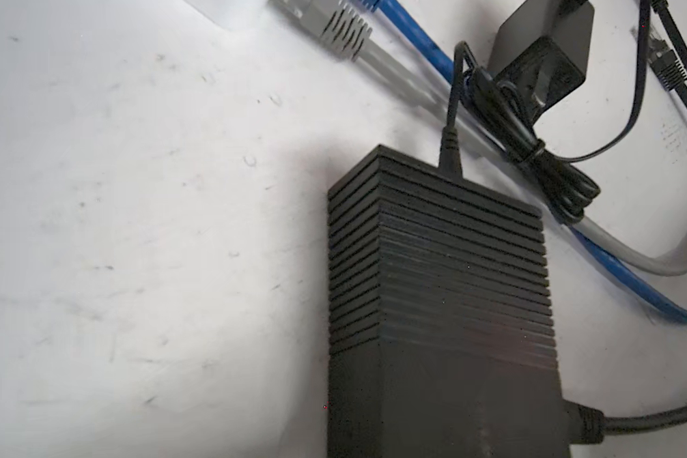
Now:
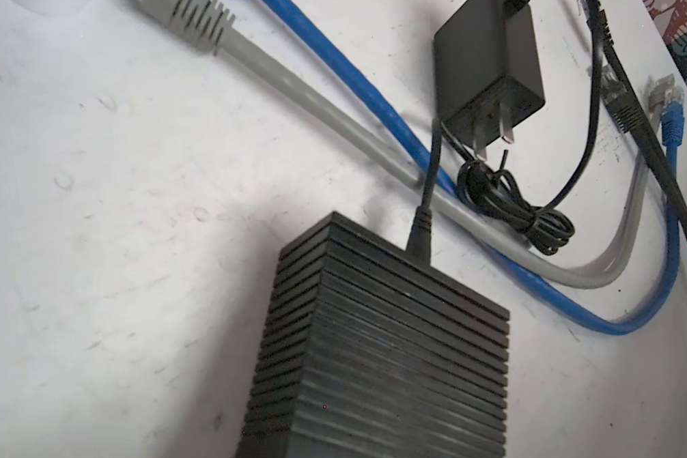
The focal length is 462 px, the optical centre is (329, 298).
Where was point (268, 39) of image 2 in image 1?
[388, 48]
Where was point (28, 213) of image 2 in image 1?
[228, 183]
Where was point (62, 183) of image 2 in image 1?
[249, 161]
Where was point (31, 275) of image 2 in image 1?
[233, 230]
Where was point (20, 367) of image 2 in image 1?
[229, 298]
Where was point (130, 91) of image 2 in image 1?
[291, 90]
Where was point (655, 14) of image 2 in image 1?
out of view
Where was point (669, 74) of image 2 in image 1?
out of view
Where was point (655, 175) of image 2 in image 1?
out of view
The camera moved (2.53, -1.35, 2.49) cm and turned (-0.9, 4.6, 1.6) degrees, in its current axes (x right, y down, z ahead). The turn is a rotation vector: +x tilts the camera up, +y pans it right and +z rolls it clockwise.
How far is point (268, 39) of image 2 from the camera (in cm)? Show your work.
In image 1: (388, 48)
Lens distortion: small, but non-square pixels can throw off triangulation
Depth ~ 14.9 cm
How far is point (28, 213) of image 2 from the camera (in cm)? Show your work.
In image 1: (228, 183)
Lens distortion: small, but non-square pixels can throw off triangulation
Depth ~ 9.6 cm
